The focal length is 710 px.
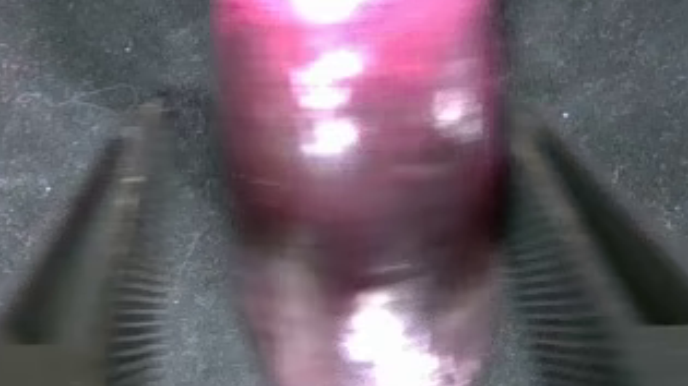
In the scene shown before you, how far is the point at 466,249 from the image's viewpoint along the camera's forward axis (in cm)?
10.0

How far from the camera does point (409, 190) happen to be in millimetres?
92

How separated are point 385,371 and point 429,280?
16 millimetres

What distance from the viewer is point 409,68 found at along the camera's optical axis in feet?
0.279

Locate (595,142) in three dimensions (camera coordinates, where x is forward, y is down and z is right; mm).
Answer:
(141, -10, 48)

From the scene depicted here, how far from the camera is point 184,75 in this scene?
11.5 centimetres

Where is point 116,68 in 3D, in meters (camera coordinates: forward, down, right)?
(0.112, -0.020, -0.037)

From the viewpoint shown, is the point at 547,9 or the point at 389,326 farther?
the point at 547,9

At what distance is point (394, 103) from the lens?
0.086 m

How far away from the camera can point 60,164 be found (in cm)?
11.9

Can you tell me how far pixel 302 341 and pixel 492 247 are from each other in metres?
0.031

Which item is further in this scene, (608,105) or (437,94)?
(608,105)

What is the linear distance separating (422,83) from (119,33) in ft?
0.171

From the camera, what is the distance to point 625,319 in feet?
0.260

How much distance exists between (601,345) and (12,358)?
6.3cm

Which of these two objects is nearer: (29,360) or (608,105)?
(29,360)

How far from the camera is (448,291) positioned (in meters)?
0.102
